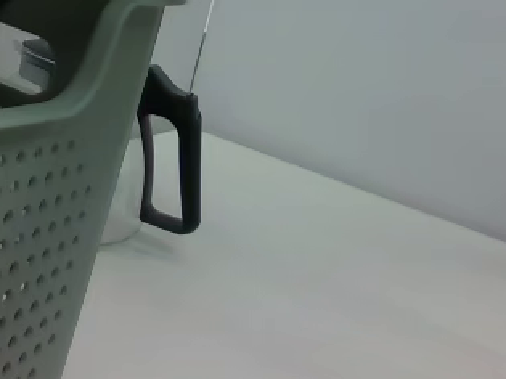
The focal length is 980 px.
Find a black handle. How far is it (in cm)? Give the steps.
Location: (164, 98)
Opposite edges: (170, 81), (170, 232)
Apparent size = 232 - 81 = 151 px
True size ≈ 10.1 cm
Depth = focal length × true size / apparent size = 980 × 10.1 / 151 = 65.5 cm
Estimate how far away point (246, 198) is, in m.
0.827
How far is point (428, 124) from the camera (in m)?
0.924
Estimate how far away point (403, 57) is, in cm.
92.8
